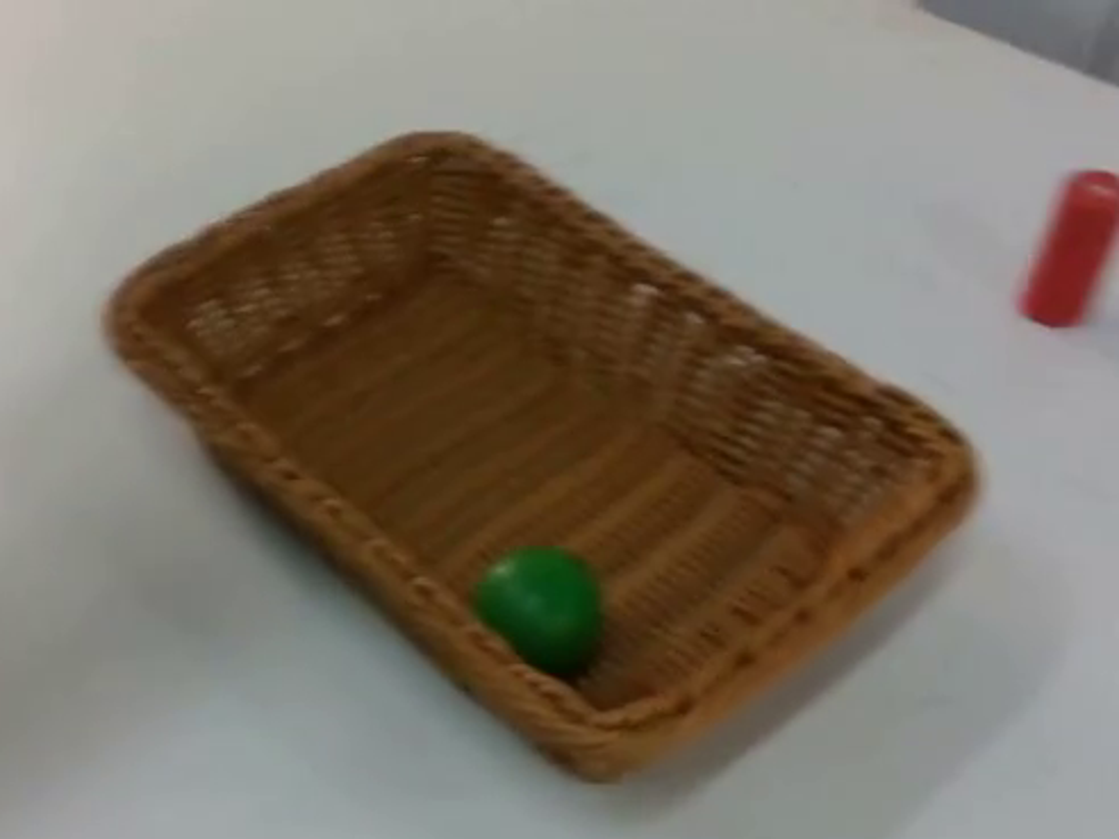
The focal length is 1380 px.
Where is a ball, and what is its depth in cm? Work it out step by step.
Pixel: (537, 605)
Endpoints: (499, 559), (597, 651)
Span in the image = sqrt((597 - 499)^2 + (651 - 559)^2) = 134 px
Physical span ≈ 4.3 cm
Distance from the camera = focal length * physical span / span in the image = 1380 * 4.3 / 134 = 44.3 cm
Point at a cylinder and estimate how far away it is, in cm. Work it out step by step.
Pixel: (1072, 248)
Endpoints: (1045, 326), (1104, 171)
Span in the image = sqrt((1104 - 1045)^2 + (326 - 171)^2) = 166 px
Physical span ≈ 6.6 cm
Distance from the camera = focal length * physical span / span in the image = 1380 * 6.6 / 166 = 54.9 cm
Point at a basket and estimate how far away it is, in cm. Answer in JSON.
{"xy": [133, 321], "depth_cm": 52.4}
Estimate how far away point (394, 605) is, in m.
0.45
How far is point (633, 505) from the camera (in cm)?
51.1
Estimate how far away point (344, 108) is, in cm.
73.2
